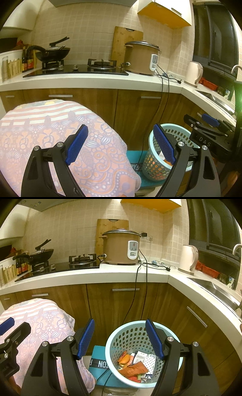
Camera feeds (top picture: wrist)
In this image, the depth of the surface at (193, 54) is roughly 85.9 cm.
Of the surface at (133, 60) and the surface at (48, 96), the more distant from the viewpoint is the surface at (133, 60).
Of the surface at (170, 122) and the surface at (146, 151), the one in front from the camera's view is the surface at (146, 151).
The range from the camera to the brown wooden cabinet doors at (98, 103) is 47.4 cm.
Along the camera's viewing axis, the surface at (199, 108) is 40.3 cm out.
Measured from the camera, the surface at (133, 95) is 49.6 cm away.
